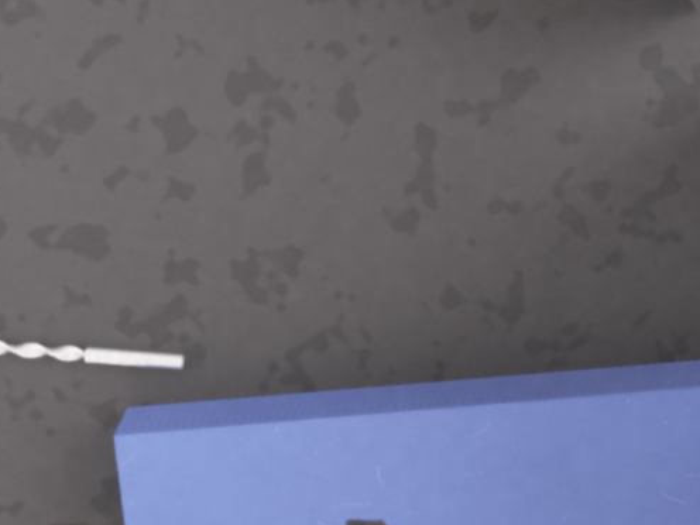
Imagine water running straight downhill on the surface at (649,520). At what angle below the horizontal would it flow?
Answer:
about 0 deg
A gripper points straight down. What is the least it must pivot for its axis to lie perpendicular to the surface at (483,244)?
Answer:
about 0 deg
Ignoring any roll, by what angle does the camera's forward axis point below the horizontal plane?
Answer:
about 78 deg
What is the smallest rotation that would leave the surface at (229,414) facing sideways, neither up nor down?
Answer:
about 0 deg
